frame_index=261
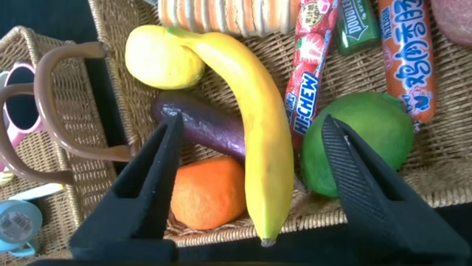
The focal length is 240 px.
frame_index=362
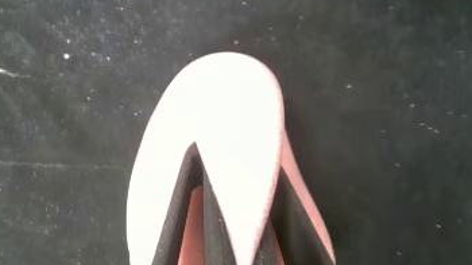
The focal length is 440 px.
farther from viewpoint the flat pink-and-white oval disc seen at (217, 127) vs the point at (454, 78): The point at (454, 78).
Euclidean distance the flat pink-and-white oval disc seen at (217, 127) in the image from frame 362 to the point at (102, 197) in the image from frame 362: 2.2 in.
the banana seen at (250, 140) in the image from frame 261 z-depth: 7.1 in.
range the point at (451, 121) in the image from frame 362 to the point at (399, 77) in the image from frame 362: 0.9 in.
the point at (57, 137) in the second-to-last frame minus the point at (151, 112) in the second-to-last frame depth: -2.5 in.
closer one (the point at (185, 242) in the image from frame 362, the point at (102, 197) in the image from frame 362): The point at (185, 242) in the image from frame 362.
